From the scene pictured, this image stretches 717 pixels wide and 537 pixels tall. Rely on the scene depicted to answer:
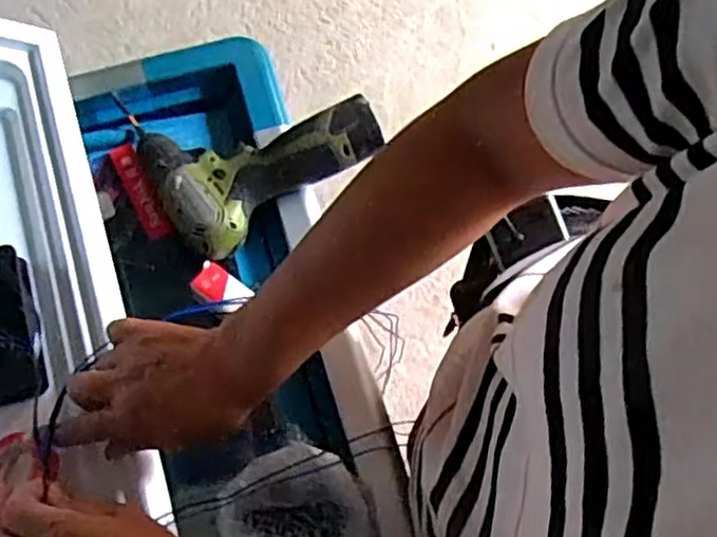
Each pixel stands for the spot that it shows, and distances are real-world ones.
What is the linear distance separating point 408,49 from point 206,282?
126.8cm

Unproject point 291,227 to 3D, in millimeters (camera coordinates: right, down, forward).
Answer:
(-59, -36, 636)

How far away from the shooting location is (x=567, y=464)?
0.269 metres

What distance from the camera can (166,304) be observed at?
0.623m

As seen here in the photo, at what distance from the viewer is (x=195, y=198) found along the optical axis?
1.957ft

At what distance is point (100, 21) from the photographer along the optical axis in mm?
1755

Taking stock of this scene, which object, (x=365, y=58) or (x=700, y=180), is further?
(x=365, y=58)

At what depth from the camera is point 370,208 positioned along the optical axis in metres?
0.408

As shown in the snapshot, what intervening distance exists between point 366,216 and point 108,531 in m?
0.257

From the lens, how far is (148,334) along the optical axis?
0.480m

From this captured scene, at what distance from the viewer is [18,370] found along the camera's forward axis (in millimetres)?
534

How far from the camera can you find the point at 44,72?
63.7 centimetres

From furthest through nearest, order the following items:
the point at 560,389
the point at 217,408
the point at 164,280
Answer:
the point at 164,280
the point at 217,408
the point at 560,389

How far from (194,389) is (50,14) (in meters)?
1.644

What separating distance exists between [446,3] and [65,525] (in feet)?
5.215

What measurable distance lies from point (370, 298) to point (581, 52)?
0.185 meters

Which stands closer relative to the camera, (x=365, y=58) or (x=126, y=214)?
(x=126, y=214)

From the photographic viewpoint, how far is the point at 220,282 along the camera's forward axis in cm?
58.9

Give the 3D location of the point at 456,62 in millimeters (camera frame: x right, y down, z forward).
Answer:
(229, -481, 1703)

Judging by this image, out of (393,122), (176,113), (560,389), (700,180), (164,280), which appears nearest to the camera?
(700,180)

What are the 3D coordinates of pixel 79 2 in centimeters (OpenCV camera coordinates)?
(-68.7, -65.5, 175.5)

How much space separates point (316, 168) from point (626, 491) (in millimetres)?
428

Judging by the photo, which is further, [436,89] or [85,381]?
[436,89]
